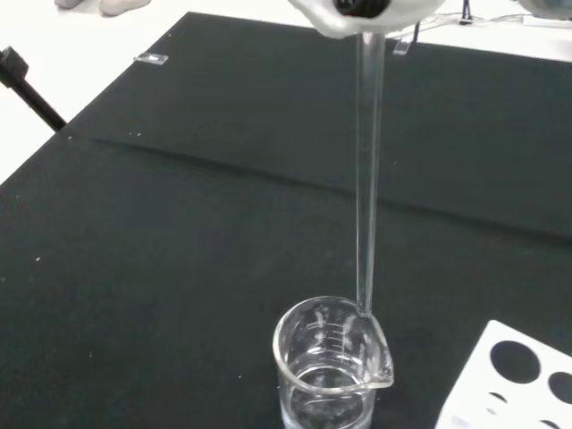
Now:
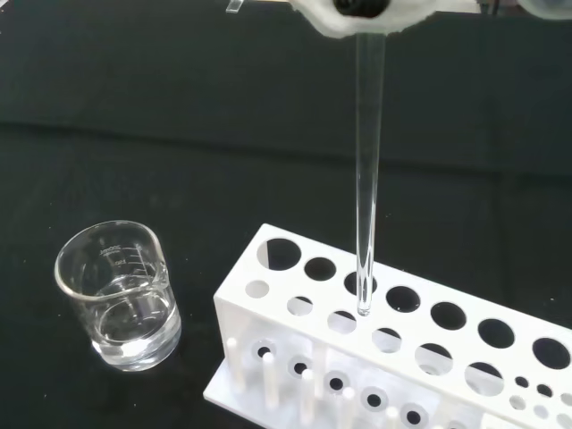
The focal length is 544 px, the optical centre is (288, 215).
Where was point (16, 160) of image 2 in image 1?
[193, 197]
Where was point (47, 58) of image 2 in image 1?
[218, 91]
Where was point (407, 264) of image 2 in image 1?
out of view
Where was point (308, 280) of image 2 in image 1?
[555, 400]
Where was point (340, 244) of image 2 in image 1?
[543, 337]
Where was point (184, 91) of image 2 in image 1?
[355, 138]
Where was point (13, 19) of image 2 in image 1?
[183, 47]
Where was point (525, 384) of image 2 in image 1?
out of view
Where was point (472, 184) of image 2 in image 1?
out of view
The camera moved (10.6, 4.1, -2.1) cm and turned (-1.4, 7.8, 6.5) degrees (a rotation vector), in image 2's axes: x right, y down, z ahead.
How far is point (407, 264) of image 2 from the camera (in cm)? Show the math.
Same point in image 1: out of view, so can't triangulate
Depth: about 48.1 cm
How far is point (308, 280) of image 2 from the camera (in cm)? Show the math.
Same point in image 1: (555, 400)
Lens distortion: small
With the camera's turn undone = (555, 400) rotated by (1.4, -7.8, -6.5) degrees = (484, 350)
Parallax in x = 484 - 308 = 176 px
Pixels from centre = 484 - 288 = 196 px
Depth = (focal length * move right - pixels from centre * move ahead) / parallax = (544 * 10.6 - 196 * (-2.1)) / 176 = (5766.4 - (-411.6)) / 176 = 6178 / 176 = 35.1 cm
